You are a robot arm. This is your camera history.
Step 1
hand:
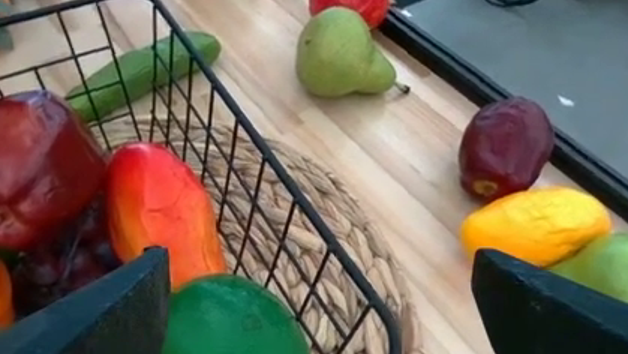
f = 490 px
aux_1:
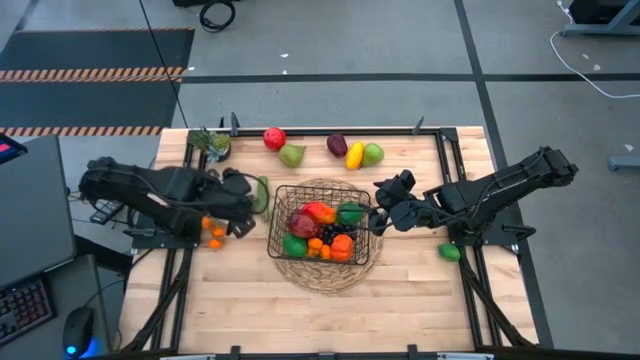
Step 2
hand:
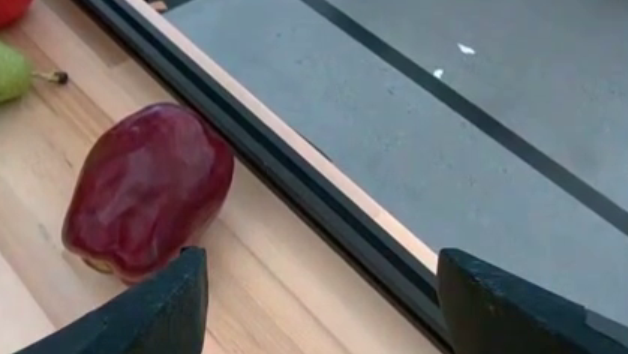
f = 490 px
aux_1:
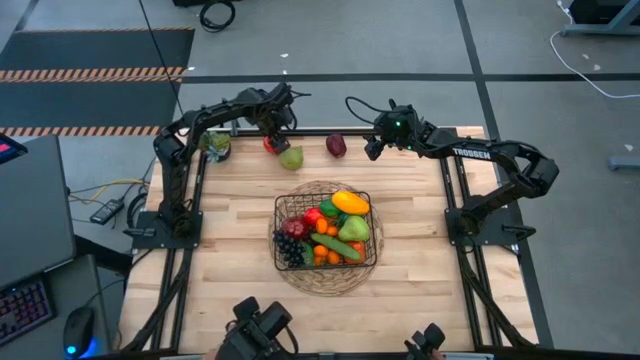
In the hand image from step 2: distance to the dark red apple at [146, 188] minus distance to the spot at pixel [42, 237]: -4.0 cm.
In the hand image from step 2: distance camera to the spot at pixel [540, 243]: 127.6 cm.
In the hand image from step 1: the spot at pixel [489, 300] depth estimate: 10.4 cm.
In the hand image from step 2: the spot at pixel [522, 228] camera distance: 129.2 cm.
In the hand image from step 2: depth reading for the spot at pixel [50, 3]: 34.5 cm.
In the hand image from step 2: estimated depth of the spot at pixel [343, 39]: 160.9 cm.
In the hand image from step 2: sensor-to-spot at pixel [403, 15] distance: 171.4 cm.
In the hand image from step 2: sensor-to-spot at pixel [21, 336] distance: 21.7 cm.
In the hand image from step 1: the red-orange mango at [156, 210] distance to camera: 26.2 cm.
